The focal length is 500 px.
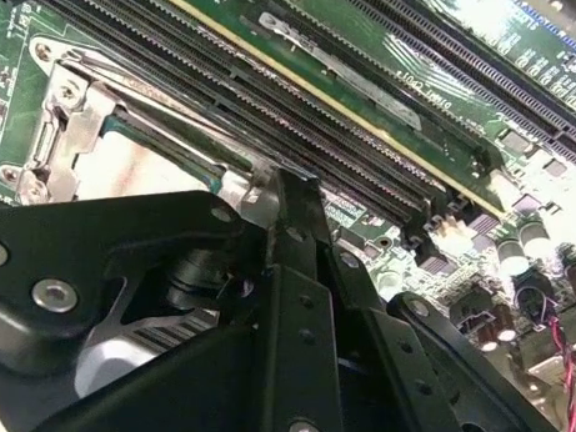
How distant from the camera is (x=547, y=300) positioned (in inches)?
6.44

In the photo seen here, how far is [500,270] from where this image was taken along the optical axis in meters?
0.176

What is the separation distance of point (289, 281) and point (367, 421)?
2.9cm

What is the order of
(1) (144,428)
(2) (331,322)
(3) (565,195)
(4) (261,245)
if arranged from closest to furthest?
1. (1) (144,428)
2. (2) (331,322)
3. (4) (261,245)
4. (3) (565,195)

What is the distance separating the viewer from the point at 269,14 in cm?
12.2

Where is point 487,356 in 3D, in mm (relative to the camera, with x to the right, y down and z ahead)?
(77, 54, 195)

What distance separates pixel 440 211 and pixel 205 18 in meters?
0.089

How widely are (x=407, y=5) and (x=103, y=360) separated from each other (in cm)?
19.6

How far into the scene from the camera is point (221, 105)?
0.493ft

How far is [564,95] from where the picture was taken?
0.137 meters

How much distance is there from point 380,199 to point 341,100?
0.054 metres

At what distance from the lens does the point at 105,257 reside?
3.29 inches

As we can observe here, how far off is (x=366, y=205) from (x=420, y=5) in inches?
2.48

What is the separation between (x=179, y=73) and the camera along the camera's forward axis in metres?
0.145

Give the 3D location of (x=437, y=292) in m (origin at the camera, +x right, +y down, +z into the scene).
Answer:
(0.055, 0.028, 0.186)

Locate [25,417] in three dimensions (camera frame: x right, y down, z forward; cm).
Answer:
(-3.5, 2.7, 6.4)

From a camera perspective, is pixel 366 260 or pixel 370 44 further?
pixel 366 260

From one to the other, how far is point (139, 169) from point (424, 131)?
3.58 inches

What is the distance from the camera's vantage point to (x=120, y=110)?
155 millimetres

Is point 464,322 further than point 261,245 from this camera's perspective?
Yes

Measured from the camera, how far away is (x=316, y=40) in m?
0.128

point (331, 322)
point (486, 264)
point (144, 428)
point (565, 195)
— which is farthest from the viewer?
point (486, 264)

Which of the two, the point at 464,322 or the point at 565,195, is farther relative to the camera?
the point at 464,322
